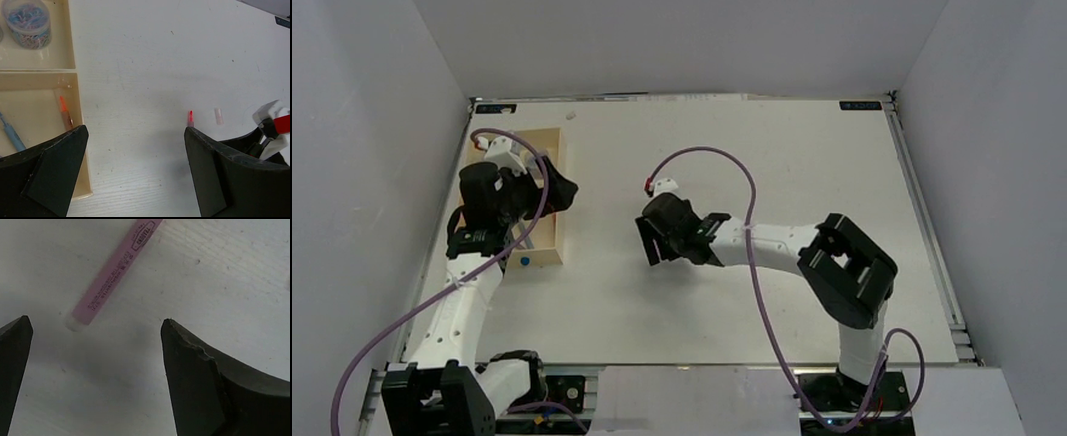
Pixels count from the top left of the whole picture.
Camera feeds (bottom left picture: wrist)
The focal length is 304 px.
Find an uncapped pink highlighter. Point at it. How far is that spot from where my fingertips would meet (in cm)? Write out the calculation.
Where the fingertips would meet: pixel (95, 326), depth ≈ 14.9 cm
Uncapped pink highlighter: pixel (120, 261), depth ≈ 16.0 cm
Forward = object depth − fingertip depth = 16.0 − 14.9 = 1.1 cm
Right of the fingertips ≈ 1.2 cm
Down from the fingertips ≈ -3.3 cm
Straight-line distance = √(forward² + right² + down²) = √(1.1² + 1.2² + (-3.3)²) = 3.7 cm
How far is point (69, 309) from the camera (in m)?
0.17
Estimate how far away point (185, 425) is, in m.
0.11
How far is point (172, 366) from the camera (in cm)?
12.9
